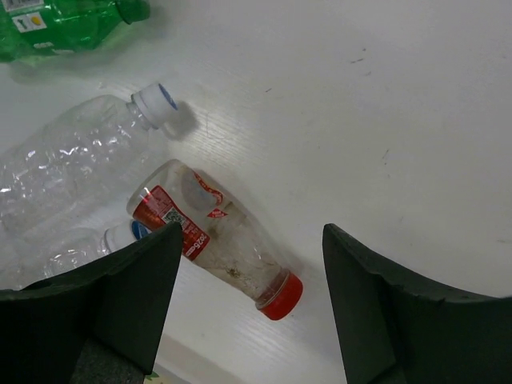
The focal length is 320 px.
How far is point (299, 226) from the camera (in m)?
0.275
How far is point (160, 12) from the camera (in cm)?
28.3
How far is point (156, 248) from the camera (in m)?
0.115
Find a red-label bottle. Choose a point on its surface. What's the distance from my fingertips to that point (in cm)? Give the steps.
Where the fingertips would meet: at (250, 230), depth ≈ 14.9 cm
Red-label bottle: at (201, 228), depth ≈ 23.2 cm
Forward = object depth - fingertip depth = 23.2 - 14.9 = 8.3 cm
Right of the fingertips ≈ -4.0 cm
Down from the fingertips ≈ 0.9 cm
Total distance = √(forward² + right² + down²) = √(8.3² + (-4.0)² + 0.9²) = 9.3 cm
